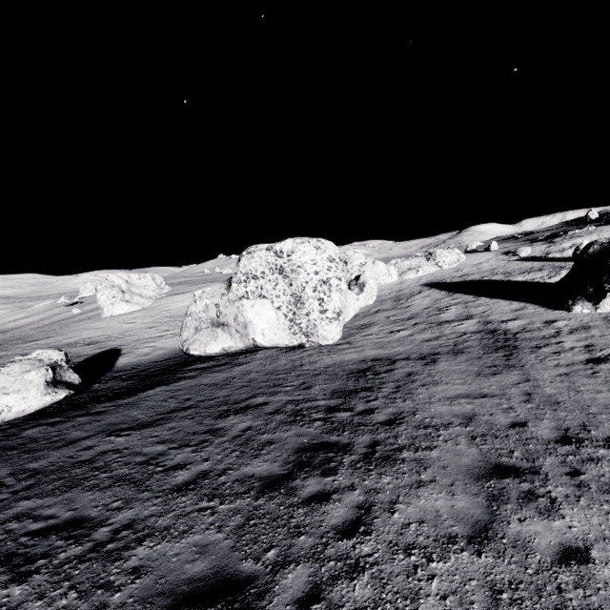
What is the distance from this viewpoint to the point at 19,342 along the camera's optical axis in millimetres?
43000

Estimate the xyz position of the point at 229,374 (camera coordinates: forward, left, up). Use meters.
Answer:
(17.08, 4.24, -3.87)

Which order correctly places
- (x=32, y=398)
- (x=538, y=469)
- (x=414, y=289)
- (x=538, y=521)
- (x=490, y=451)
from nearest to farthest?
(x=538, y=521) → (x=538, y=469) → (x=490, y=451) → (x=32, y=398) → (x=414, y=289)

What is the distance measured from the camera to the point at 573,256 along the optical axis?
30.5 m

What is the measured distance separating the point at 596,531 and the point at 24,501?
1179 cm

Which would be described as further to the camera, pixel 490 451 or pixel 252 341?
pixel 252 341

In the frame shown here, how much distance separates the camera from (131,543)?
5691mm

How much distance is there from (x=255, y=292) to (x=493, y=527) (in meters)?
16.5

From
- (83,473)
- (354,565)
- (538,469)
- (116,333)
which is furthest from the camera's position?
(116,333)

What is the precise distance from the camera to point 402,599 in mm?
4176

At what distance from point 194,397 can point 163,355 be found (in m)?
18.8

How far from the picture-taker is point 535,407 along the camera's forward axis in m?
9.06

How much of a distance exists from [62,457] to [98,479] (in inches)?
103

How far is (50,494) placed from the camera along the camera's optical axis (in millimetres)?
7574

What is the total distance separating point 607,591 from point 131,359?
33.5m

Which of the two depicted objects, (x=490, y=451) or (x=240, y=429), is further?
(x=240, y=429)

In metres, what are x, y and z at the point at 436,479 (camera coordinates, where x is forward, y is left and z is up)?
(6.47, -2.78, -3.71)

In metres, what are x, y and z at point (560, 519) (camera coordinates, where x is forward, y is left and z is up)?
(5.18, -4.35, -3.65)

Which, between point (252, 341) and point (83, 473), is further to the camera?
point (252, 341)

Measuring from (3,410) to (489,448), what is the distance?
19.1m

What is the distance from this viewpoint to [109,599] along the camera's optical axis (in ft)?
15.3

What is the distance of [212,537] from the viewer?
5.63 m

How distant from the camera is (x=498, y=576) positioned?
436 centimetres
